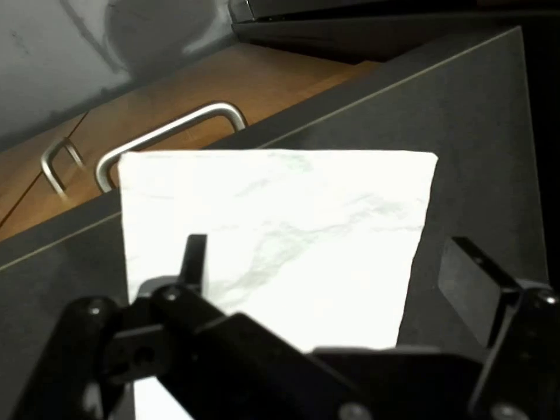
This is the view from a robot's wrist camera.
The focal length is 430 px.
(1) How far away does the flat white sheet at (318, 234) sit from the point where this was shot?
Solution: 0.209 meters
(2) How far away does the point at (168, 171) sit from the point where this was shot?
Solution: 0.182 meters
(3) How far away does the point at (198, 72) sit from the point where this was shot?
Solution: 0.729 meters
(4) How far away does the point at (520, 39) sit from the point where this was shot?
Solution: 0.204 meters
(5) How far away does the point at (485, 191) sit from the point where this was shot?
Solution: 0.230 meters
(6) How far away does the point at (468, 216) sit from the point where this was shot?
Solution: 0.233 meters
